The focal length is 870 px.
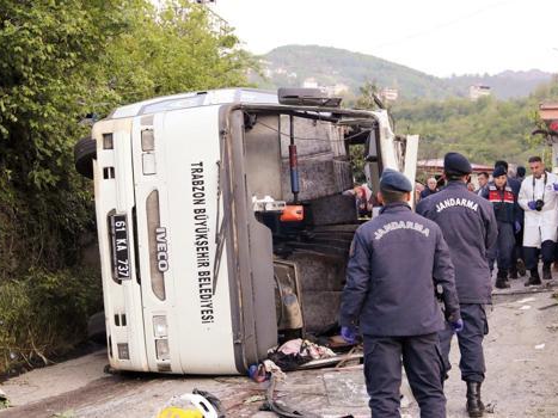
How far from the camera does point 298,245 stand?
9.12 metres

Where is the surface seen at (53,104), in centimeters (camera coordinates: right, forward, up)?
(-236, 897, 109)

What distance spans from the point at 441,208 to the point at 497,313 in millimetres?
3953

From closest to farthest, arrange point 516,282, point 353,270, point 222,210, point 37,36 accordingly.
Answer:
point 353,270 < point 222,210 < point 37,36 < point 516,282

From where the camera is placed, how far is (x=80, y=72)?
9440mm

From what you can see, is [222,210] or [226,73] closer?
[222,210]

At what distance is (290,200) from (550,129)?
1878 cm

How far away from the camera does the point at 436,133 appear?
6203 cm

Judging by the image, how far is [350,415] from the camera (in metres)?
5.95

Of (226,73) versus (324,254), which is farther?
(226,73)

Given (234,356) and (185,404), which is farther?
(234,356)

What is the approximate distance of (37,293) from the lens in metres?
9.08

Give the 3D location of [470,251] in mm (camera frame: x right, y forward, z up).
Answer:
(1386, 6342, -308)

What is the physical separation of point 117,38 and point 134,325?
14.1 feet

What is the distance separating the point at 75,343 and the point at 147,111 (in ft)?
10.9

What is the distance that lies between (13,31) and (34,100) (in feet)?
2.92

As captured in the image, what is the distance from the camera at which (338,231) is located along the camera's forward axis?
366 inches

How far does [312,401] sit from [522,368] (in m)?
2.00

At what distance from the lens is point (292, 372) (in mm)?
7506

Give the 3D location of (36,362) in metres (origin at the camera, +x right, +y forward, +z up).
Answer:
(-2.50, 8.86, -1.59)

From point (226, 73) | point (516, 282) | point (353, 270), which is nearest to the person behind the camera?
point (353, 270)

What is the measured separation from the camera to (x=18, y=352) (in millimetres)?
8680

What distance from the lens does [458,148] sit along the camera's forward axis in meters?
54.3
